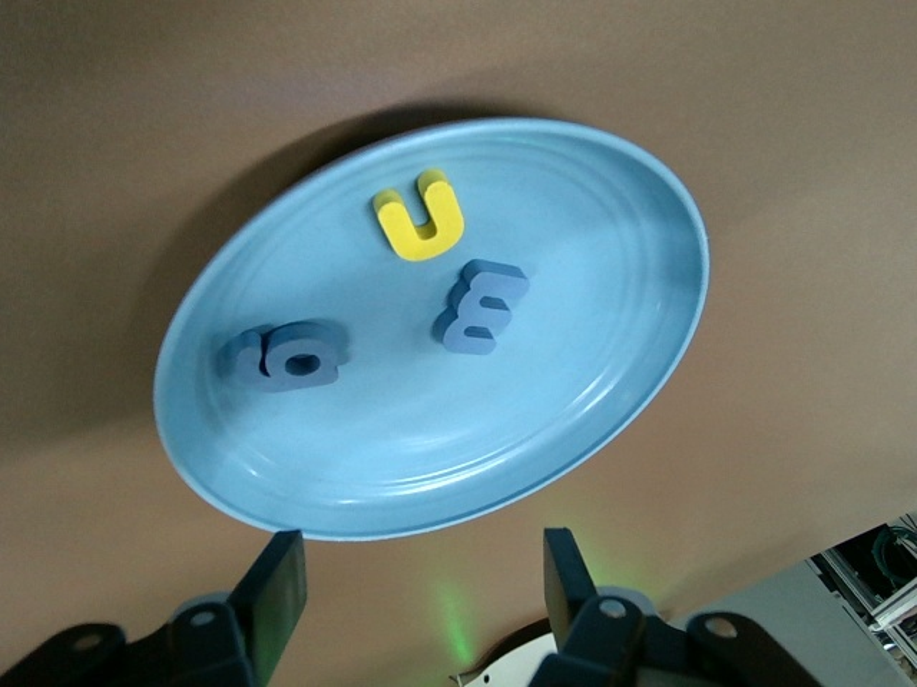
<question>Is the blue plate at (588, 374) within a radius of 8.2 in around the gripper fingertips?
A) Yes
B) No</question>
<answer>A) Yes</answer>
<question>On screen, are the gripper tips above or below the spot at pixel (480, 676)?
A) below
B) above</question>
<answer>B) above</answer>
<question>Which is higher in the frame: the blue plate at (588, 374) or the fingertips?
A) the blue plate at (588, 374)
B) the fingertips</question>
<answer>A) the blue plate at (588, 374)</answer>
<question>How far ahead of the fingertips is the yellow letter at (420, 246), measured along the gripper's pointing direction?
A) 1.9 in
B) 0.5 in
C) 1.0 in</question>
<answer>B) 0.5 in</answer>
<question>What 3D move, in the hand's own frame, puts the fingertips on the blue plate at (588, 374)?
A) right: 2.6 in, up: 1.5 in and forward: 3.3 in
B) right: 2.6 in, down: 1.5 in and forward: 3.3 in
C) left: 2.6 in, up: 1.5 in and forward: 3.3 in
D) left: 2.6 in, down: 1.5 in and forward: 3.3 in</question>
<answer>A) right: 2.6 in, up: 1.5 in and forward: 3.3 in</answer>
